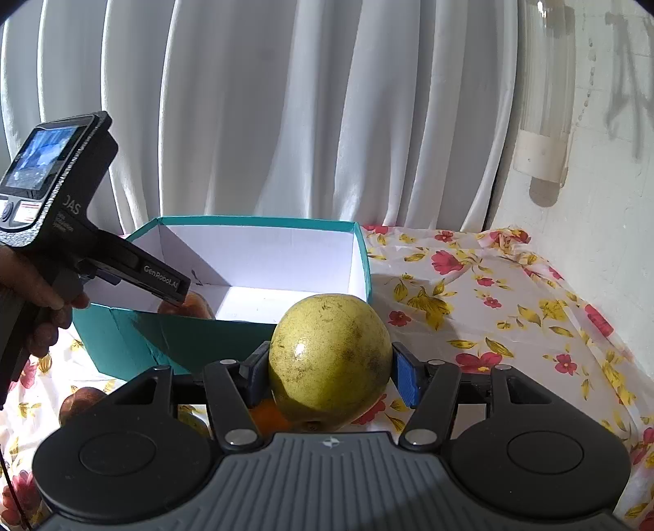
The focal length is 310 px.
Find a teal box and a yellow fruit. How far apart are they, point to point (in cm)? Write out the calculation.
Teal box: at (250, 268), depth ≈ 41.1 cm
Yellow fruit: at (330, 358), depth ≈ 10.3 cm
Difference in the image plane ≈ 11.7 cm
Depth difference = 41.1 − 10.3 = 30.8 cm
Total distance = √(difference in the image plane² + depth difference²) = √(11.7² + 30.8²) = 32.9 cm
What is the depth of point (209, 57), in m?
0.40
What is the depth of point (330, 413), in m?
0.10
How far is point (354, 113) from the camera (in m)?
0.50
